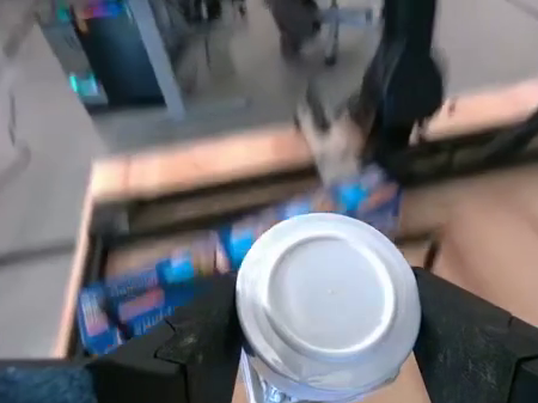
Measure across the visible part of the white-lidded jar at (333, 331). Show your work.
Real size ~ 4.4 cm
Edges: (311, 215), (346, 399)
Apparent size = sqrt((346 - 311)**2 + (399 - 215)**2) = 187 px
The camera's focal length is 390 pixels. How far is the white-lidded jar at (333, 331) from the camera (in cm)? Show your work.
Distance from the camera = focal length * real size / apparent size = 390 * 4.4 / 187 = 9.2 cm
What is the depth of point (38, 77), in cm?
265.0
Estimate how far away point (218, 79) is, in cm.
236.7
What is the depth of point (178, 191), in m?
0.513
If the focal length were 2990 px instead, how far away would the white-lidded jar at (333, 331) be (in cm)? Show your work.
Distance from the camera = focal length * real size / apparent size = 2990 * 4.4 / 187 = 70.4 cm
